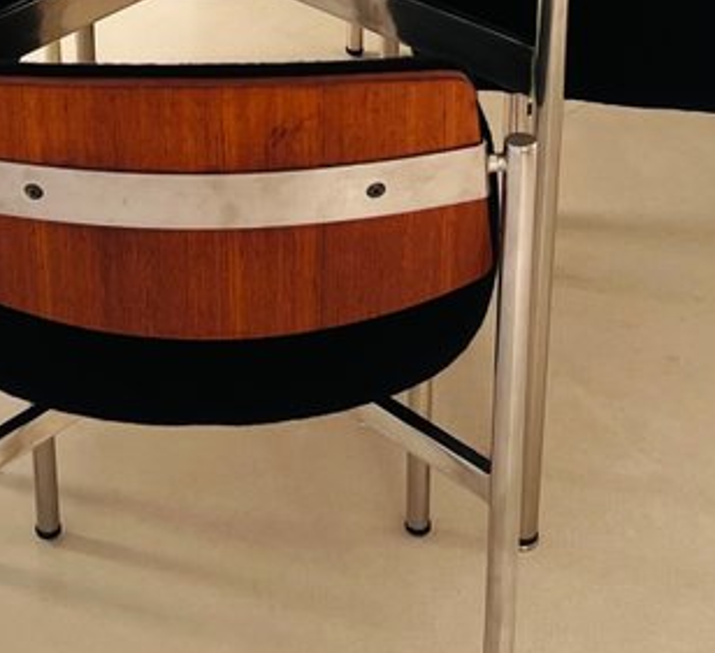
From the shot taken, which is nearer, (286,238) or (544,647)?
(286,238)

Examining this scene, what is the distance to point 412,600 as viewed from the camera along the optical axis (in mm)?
2176

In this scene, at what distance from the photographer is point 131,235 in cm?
152

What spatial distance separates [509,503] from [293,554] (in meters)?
0.52

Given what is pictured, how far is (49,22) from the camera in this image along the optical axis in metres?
2.08

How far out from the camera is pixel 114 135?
4.79 ft

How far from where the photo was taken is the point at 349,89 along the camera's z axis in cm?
146

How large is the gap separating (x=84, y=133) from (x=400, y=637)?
2.69ft

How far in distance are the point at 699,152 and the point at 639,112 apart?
0.14 meters

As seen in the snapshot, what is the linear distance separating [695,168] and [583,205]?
0.60 feet

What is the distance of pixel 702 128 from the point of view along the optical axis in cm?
302

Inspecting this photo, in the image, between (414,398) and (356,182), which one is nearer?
(356,182)

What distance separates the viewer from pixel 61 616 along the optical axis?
2.14 meters

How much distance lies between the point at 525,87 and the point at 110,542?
0.66 meters

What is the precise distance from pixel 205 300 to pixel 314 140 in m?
0.16

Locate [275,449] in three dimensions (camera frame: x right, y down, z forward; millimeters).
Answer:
(-88, 131, 2378)

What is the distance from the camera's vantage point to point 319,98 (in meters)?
1.45

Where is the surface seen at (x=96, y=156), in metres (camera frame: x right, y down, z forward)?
(-0.17, -0.11, 1.47)

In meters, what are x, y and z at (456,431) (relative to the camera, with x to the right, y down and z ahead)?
(0.11, 0.11, 2.42)

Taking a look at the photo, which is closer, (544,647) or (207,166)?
(207,166)

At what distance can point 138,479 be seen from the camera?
2.33 m
